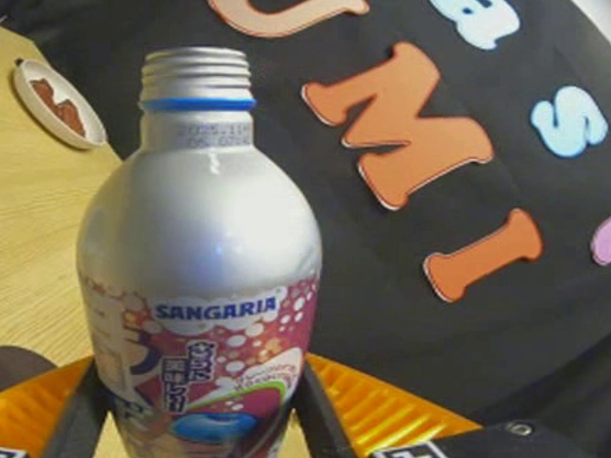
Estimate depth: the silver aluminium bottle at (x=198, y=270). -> 96 mm.
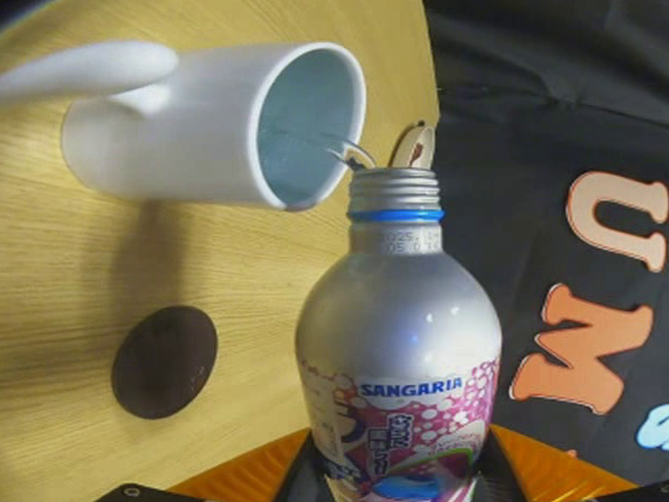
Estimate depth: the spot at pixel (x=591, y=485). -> 68 mm.
